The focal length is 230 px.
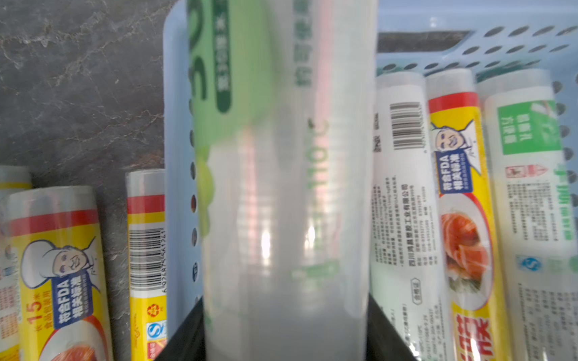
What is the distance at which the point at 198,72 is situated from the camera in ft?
0.154

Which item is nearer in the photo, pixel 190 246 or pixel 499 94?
pixel 190 246

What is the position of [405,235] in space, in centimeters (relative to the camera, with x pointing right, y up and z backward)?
(6.9, -3.0, -13.7)

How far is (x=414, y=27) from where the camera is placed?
111 mm

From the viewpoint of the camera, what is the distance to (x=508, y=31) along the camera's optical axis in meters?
0.119

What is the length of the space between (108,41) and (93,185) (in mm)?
108

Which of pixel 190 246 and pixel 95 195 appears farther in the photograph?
pixel 95 195

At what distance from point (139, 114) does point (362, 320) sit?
0.636 feet

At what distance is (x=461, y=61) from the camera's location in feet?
0.464

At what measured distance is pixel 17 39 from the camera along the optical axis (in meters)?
0.166

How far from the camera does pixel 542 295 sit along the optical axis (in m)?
0.146

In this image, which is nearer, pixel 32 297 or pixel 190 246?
pixel 190 246

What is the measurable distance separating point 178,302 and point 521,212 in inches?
8.01

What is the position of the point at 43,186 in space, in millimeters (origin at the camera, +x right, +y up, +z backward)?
(-184, -4, -165)

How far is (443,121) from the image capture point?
6.03 inches

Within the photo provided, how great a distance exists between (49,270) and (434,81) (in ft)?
0.866

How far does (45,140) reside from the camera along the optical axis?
0.165m
